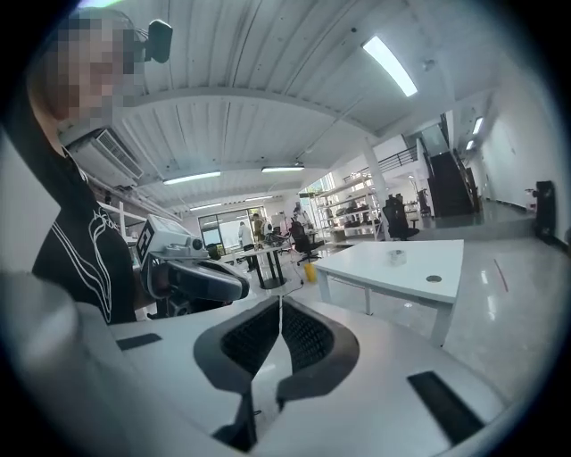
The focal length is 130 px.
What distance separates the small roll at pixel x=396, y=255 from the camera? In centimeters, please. 53.7 centimeters
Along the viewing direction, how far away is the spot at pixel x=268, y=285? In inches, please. 100.4 inches
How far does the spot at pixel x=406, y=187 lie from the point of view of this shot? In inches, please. 239.8 inches
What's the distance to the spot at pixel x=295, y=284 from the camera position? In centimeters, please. 239.2 centimeters
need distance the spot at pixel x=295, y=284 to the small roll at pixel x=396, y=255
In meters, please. 2.084 meters
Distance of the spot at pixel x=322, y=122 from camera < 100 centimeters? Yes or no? No
